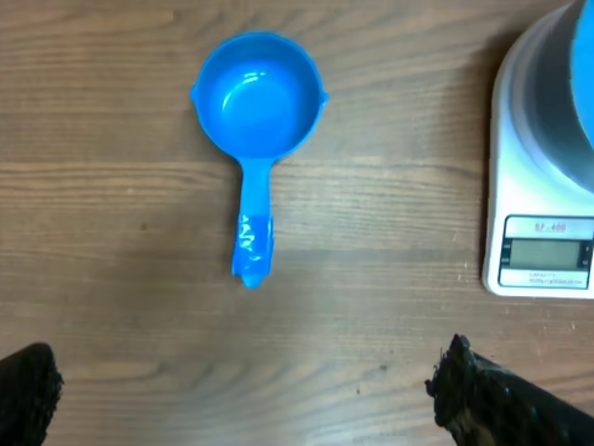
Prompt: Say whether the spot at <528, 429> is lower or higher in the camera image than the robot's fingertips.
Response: lower

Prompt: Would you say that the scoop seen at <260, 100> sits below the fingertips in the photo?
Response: no

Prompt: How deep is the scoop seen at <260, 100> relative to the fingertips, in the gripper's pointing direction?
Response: 254 millimetres

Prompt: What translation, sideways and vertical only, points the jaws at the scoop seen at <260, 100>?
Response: right 4 millimetres, up 20 millimetres

